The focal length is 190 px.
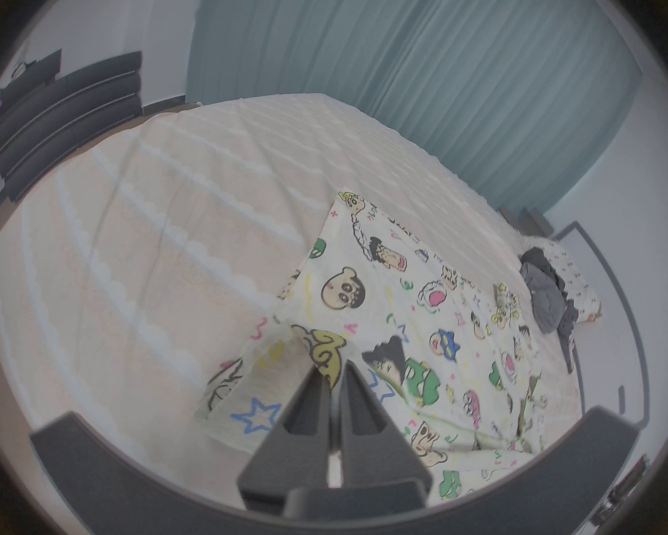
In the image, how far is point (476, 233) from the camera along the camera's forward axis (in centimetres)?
49.5

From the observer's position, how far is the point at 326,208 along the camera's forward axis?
0.835 feet

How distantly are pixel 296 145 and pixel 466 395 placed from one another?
49.6cm

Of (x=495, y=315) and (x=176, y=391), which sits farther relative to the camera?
(x=495, y=315)

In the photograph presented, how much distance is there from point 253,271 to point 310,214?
0.362 ft

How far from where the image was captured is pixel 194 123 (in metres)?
0.261

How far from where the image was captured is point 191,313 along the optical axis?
12.4cm

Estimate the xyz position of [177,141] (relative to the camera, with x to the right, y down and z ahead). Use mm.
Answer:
(-258, -206, 217)

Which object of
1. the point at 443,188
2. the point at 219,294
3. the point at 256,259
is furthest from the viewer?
the point at 443,188

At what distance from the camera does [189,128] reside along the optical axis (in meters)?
0.247

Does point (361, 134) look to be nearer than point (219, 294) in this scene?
No

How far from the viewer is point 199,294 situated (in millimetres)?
134

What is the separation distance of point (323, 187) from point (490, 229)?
69.3cm

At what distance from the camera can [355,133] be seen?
532 mm

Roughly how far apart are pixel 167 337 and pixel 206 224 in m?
0.115

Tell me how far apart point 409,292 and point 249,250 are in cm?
19.4

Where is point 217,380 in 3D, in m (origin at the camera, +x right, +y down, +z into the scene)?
(-0.081, 0.079, 0.107)

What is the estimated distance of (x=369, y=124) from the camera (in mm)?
752

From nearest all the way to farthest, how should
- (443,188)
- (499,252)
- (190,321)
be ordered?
1. (190,321)
2. (499,252)
3. (443,188)

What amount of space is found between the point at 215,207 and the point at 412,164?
2.180 feet

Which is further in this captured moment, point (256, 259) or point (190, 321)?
point (256, 259)

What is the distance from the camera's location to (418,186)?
0.484 metres

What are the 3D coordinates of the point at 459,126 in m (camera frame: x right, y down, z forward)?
(0.837, -0.922, 0.921)
